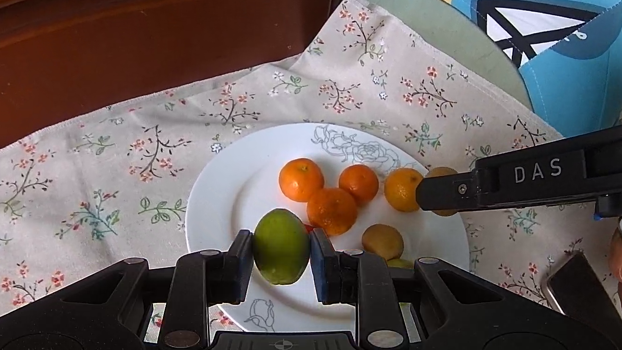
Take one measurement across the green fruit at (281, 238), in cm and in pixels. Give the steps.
Physical size ≈ 3.3 cm
Endpoints: (281, 208), (281, 285)
Apparent size = 285 − 208 = 77 px
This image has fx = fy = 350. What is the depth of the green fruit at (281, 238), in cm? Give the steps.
Depth = focal length × physical size ÷ apparent size = 350 × 3.3 ÷ 77 = 15.0 cm
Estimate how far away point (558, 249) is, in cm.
24.2
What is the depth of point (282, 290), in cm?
20.1
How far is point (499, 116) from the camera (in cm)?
26.3
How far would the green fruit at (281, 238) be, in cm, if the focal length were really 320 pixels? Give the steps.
Depth = focal length × physical size ÷ apparent size = 320 × 3.3 ÷ 77 = 13.7 cm
